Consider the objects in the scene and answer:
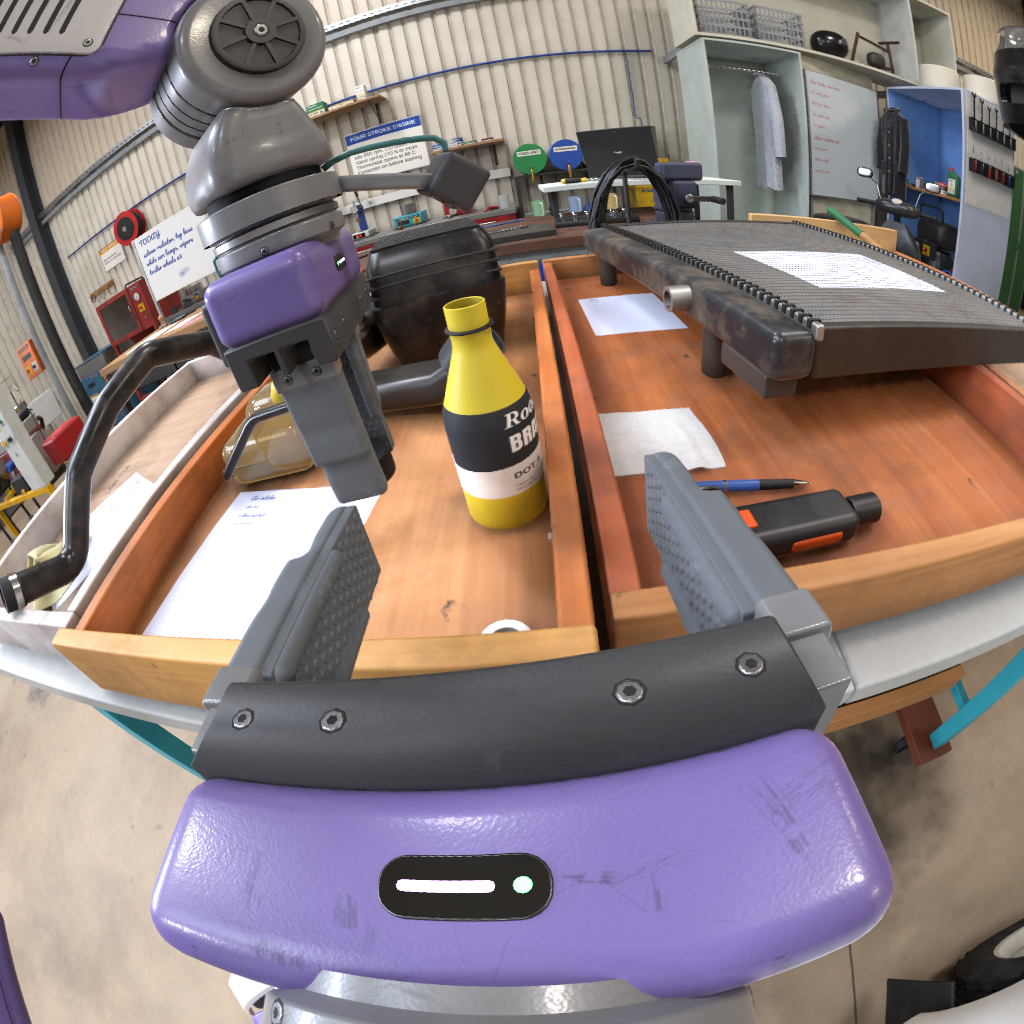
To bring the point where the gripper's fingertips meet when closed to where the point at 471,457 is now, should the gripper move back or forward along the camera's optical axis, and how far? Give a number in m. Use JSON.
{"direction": "forward", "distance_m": 0.178}

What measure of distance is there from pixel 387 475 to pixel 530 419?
0.12 metres

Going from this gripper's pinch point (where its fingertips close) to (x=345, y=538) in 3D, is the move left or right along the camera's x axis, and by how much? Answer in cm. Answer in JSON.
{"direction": "left", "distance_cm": 4.9}

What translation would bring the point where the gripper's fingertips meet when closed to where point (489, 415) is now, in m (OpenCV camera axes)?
(-0.012, -0.066, 0.156)

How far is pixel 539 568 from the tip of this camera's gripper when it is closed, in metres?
0.19

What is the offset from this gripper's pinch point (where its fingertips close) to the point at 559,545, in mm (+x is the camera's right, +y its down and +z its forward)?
(32, 19, 130)

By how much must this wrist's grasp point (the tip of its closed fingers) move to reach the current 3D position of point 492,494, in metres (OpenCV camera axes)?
(-0.012, -0.015, 0.197)

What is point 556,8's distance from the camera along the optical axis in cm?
217.7

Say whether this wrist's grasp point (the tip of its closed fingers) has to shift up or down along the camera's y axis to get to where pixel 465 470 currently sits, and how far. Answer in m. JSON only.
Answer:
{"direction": "up", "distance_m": 0.032}

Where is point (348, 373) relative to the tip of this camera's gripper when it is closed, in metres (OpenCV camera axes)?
(-0.088, -0.078, 0.086)

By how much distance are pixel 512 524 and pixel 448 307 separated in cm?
17.3

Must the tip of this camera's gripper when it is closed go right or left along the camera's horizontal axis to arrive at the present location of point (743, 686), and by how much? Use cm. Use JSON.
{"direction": "right", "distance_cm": 3.4}

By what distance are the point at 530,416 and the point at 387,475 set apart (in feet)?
0.40

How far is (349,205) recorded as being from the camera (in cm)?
335.6

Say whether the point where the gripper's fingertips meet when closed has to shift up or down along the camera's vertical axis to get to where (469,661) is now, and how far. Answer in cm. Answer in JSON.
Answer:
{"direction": "down", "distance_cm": 7.0}

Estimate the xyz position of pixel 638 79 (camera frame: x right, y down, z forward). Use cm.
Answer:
(105.4, -360.2, 258.9)

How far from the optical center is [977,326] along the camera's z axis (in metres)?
0.32

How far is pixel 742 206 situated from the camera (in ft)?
9.33

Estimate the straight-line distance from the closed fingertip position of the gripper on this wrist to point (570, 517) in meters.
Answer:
0.15

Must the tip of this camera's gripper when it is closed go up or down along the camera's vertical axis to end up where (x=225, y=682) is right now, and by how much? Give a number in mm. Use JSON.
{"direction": "down", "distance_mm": 35}
